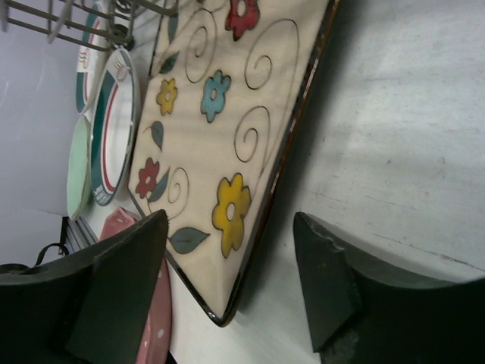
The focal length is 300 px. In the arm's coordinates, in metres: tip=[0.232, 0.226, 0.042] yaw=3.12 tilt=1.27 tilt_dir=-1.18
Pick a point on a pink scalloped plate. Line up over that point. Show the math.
Pink scalloped plate: pixel (155, 337)
Where the gripper would land: (250, 220)
Gap right in the picture ≈ -0.121 m
Gap up in the picture ≈ -0.089 m
Picture right, in the arm's axes = (cos(yaw), sin(yaw)) = (cos(3.12), sin(3.12)) = (-1.000, 0.022)
Picture up, in the arm's axes = (-sin(yaw), cos(yaw)) = (-0.022, -1.000)
Move = gap right · picture right + gap up · picture up = -0.121 · (-1.000, 0.022) + (-0.089) · (-0.022, -1.000) = (0.123, 0.086) m
New position = tip + move = (0.232, 0.226) + (0.123, 0.086) = (0.355, 0.312) m
Length of the move = √(0.123² + 0.086²) = 0.150 m
Lined up before moving (within 0.02 m)? 0.150 ≥ 0.02, so no
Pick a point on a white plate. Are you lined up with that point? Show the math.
White plate: pixel (117, 111)
Where the gripper would land: (250, 220)
Gap right in the picture ≈ -0.297 m
Gap up in the picture ≈ 0.166 m
Picture right, in the arm's axes = (cos(yaw), sin(yaw)) = (cos(3.12), sin(3.12)) = (-1.000, 0.022)
Picture up, in the arm's axes = (-sin(yaw), cos(yaw)) = (-0.022, -1.000)
Move = gap right · picture right + gap up · picture up = -0.297 · (-1.000, 0.022) + 0.166 · (-0.022, -1.000) = (0.293, -0.173) m
New position = tip + move = (0.232, 0.226) + (0.293, -0.173) = (0.525, 0.053) m
Length of the move = √(0.293² + (-0.173)²) = 0.340 m
Lined up (within 0.02 m)? 0.340 ≥ 0.02, so no
